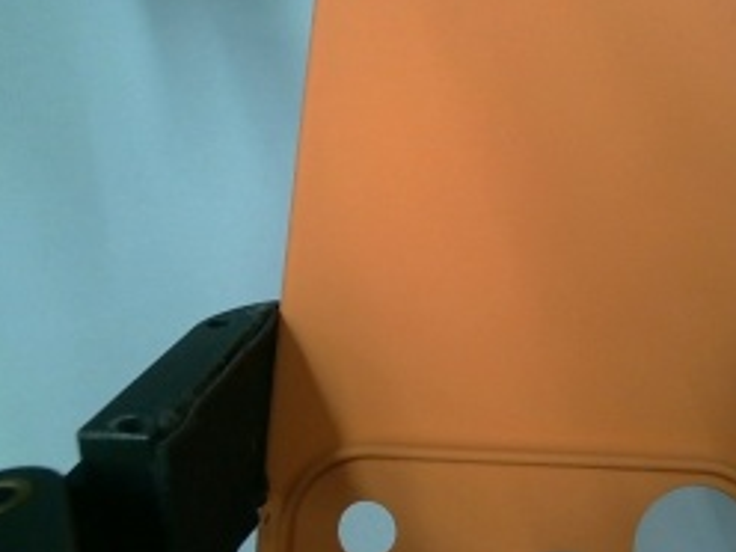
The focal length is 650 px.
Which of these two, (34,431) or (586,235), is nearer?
(586,235)

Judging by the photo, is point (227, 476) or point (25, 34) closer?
point (227, 476)

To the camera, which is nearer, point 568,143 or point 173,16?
point 568,143

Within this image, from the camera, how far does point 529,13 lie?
8.8cm

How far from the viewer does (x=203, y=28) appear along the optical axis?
209 mm

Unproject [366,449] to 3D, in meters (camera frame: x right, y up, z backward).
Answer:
(0.000, -0.021, -0.079)

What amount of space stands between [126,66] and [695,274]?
7.33 inches

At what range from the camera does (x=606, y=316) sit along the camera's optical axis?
3.06 inches

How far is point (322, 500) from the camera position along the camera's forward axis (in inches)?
3.10

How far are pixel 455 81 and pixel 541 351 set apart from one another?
0.04m

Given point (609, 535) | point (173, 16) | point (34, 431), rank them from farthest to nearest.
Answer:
1. point (173, 16)
2. point (34, 431)
3. point (609, 535)

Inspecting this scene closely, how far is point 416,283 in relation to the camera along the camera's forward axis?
0.08 metres

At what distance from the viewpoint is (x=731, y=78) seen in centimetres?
8.2

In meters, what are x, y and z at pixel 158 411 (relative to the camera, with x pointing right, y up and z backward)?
(-0.019, -0.013, -0.064)

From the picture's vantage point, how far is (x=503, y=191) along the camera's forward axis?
83mm

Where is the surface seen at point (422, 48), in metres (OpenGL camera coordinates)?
(0.008, 0.032, -0.090)

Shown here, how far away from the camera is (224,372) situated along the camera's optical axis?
73 mm

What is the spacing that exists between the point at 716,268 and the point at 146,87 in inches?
7.04

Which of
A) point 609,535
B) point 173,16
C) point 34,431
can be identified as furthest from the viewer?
point 173,16

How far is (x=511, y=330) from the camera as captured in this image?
7.9cm

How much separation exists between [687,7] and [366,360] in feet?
0.21
